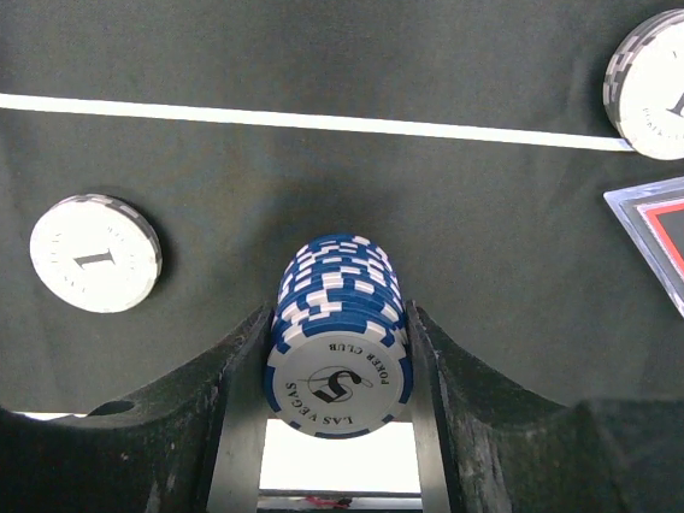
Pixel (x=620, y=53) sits 138 mm from the camera.
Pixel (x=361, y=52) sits 141 mm from the camera.
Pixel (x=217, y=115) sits 148 mm from the camera.
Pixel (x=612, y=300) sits 178 mm from the camera.
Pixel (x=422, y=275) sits 172 mm from the camera.
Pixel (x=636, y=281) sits 175 mm from the camera.
